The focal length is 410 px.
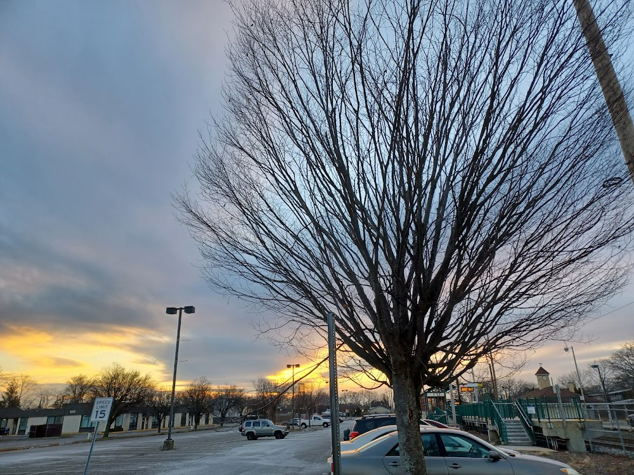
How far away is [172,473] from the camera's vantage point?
1381 cm

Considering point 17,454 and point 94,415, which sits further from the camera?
point 17,454

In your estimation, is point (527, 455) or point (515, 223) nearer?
point (515, 223)

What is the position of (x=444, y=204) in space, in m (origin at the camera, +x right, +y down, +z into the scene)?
(1.37, -0.35, 4.46)

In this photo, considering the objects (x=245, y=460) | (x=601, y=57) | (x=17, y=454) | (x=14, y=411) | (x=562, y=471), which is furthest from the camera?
(x=14, y=411)

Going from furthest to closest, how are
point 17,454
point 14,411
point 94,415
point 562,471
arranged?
point 14,411
point 17,454
point 94,415
point 562,471

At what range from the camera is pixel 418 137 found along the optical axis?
4.23 metres

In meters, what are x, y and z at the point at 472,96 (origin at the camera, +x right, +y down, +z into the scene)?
(1.64, -1.49, 4.35)

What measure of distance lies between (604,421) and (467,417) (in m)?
16.0

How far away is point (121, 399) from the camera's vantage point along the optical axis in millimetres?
46531

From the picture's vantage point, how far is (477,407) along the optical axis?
2670 cm

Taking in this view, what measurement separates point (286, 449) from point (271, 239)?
20.5 meters

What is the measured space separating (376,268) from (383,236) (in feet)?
1.23

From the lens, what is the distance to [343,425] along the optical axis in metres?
51.9

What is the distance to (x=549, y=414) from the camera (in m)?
17.1

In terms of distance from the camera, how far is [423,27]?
414 cm

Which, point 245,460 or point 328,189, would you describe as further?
point 245,460

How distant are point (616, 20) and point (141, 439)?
1766 inches

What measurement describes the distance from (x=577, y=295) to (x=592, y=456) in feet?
40.2

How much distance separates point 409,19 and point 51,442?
4665cm

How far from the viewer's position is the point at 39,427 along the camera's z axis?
48.0m

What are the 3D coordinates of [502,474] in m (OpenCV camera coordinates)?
(2.98, 3.82, 6.64)

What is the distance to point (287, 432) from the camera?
119 ft
